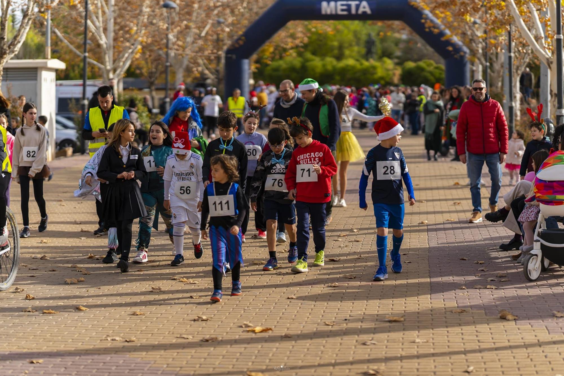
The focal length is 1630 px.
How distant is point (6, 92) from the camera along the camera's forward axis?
4532cm

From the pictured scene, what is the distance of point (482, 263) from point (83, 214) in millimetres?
10364

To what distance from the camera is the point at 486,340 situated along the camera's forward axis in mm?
12147

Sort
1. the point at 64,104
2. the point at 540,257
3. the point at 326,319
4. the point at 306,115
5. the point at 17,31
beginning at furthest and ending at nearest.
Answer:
the point at 64,104, the point at 17,31, the point at 306,115, the point at 540,257, the point at 326,319

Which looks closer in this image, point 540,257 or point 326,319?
point 326,319

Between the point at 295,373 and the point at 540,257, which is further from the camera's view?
the point at 540,257

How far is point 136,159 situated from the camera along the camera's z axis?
18258mm

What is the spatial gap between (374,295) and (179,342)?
3.20 metres

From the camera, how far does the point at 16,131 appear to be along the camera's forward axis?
22.5 m

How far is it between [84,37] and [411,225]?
104ft

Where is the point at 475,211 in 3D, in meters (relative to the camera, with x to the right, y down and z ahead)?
(2.79, 0.34, 23.56)

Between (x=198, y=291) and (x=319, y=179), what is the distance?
6.90ft

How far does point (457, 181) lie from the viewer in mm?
34382

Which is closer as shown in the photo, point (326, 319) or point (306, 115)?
point (326, 319)

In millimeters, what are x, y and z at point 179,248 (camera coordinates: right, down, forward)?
(-1155, 680, 18365)

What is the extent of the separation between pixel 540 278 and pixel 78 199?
15.4 m

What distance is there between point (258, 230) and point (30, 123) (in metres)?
3.45

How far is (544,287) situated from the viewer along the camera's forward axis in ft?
51.2

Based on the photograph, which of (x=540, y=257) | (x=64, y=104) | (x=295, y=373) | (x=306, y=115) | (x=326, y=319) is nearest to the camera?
(x=295, y=373)

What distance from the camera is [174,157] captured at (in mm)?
17938

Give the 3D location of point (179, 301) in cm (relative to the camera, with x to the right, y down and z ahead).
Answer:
(-95, 105, 1511)

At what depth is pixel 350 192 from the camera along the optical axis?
1256 inches

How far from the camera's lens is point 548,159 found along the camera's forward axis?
16307 millimetres
